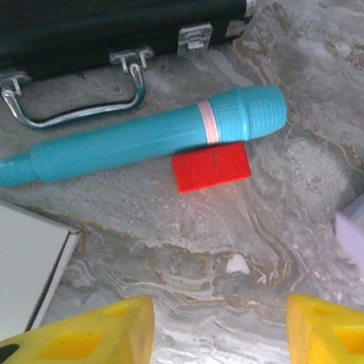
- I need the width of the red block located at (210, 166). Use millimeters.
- 32 millimeters.
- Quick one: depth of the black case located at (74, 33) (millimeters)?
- 211 millimeters.
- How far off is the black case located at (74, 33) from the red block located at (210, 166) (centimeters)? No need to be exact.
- 13 centimeters.
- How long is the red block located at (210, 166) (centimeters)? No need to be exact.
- 6 centimeters.
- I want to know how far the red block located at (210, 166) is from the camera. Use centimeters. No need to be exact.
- 25 centimeters.
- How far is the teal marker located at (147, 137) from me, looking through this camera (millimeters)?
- 243 millimeters.
